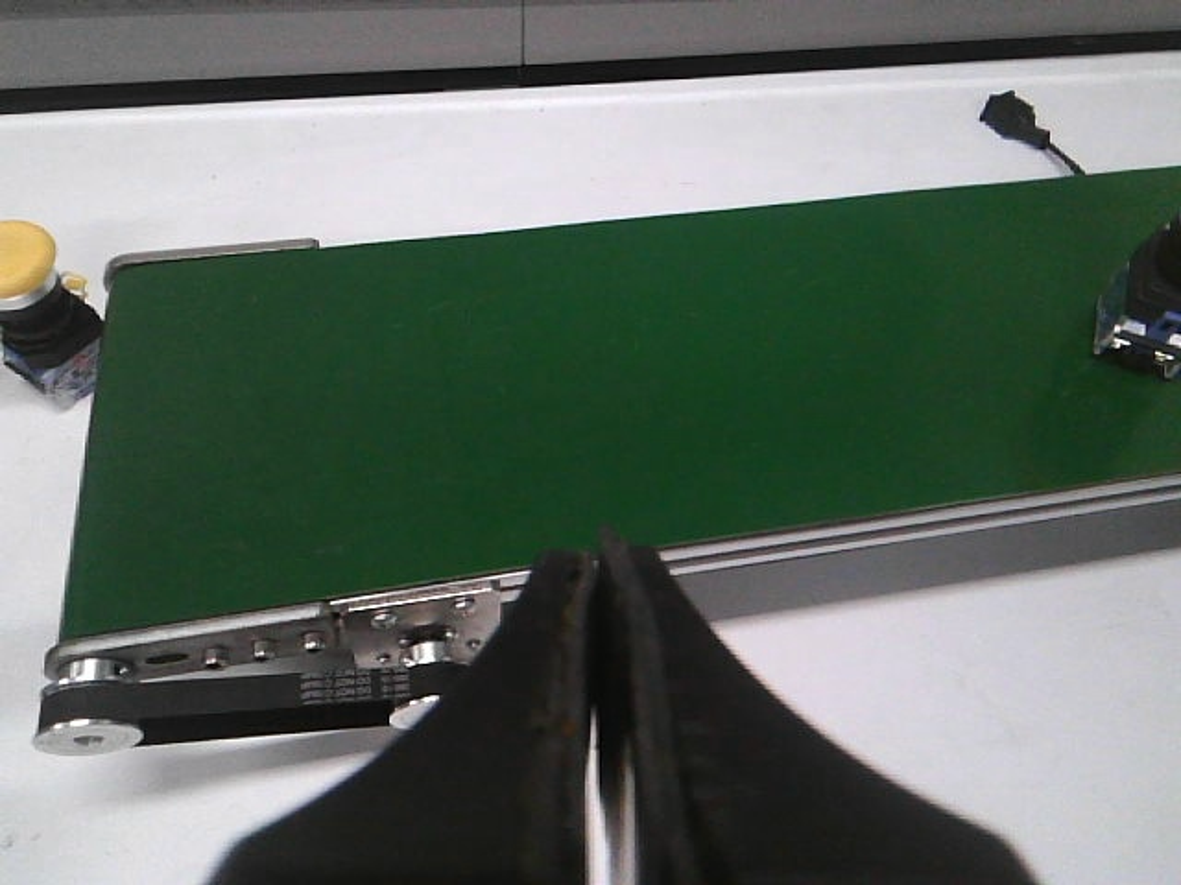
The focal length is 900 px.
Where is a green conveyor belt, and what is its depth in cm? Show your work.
Location: (329, 423)
Endpoints: (88, 454), (1093, 303)
Size in the image = √((1093 − 88)² + (454 − 303)²) = 1016 px
Actual size ≈ 37.6 cm
Distance = focal length × actual size / size in the image = 900 × 37.6 / 1016 = 33.3 cm
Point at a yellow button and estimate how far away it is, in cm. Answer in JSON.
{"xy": [26, 244], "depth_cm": 34.5}
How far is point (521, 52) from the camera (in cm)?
52.9
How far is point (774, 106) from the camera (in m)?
0.539
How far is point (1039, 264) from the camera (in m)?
0.375
